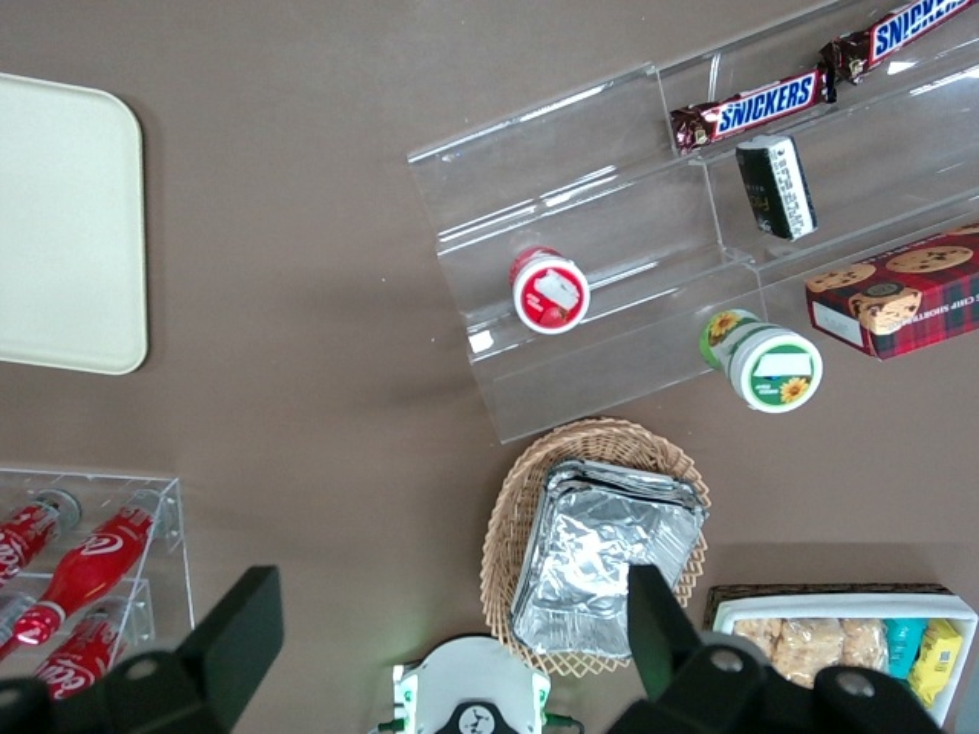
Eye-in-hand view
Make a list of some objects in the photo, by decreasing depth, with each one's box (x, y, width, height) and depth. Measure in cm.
- round wicker basket: [480, 417, 230, 260], 62.1 cm
- clear plastic bottle holder: [408, 0, 571, 440], 57.5 cm
- silver foil package: [511, 460, 197, 198], 56.8 cm
- clear plastic tray: [408, 64, 264, 190], 54.1 cm
- clear plastic tray: [471, 266, 292, 174], 50.7 cm
- chocolate bar: [670, 67, 156, 86], 47.3 cm
- small black box: [736, 136, 81, 104], 41.9 cm
- white cup with red lid: [509, 246, 81, 89], 41.5 cm
- white jar with green label: [701, 309, 122, 104], 37.7 cm

